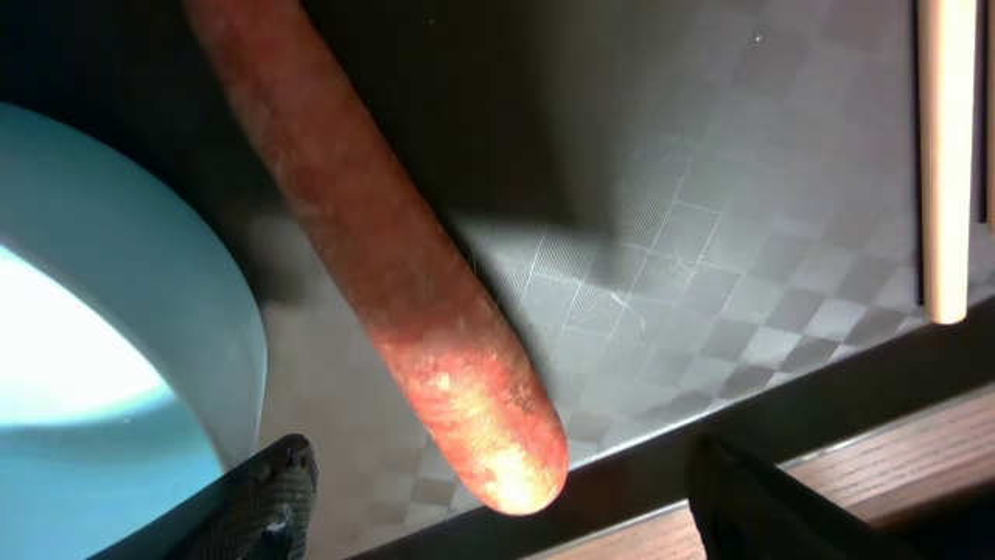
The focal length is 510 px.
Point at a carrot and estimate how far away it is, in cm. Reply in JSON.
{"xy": [443, 339], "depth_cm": 9.4}
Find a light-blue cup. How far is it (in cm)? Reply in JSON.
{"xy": [136, 375], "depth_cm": 12.7}
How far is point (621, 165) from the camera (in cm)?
10.6
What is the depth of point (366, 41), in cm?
9.2
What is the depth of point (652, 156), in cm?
10.5
